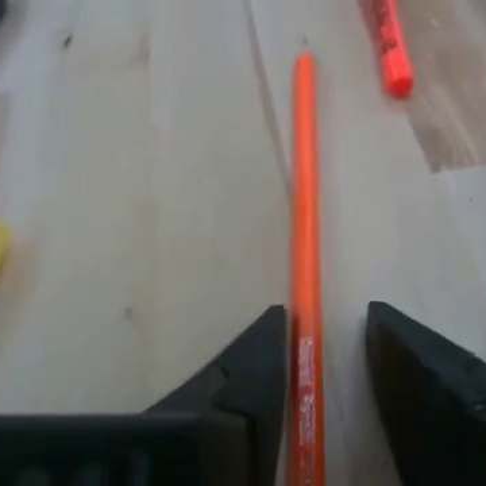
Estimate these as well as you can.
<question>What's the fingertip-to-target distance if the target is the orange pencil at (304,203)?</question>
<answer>1.2 in</answer>
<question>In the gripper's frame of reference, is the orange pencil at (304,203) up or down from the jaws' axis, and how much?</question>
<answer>up: 1.0 in</answer>
